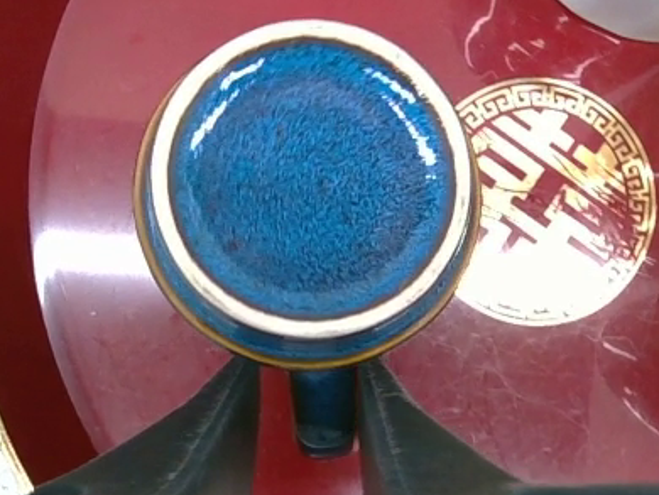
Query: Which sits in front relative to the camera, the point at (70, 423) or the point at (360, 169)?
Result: point at (360, 169)
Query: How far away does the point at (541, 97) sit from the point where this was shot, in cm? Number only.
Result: 19.0
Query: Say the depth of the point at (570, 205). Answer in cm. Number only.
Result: 18.9
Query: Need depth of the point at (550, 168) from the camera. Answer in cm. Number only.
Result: 18.9
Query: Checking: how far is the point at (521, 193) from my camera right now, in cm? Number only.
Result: 18.8
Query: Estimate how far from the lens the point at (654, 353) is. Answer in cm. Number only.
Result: 18.7
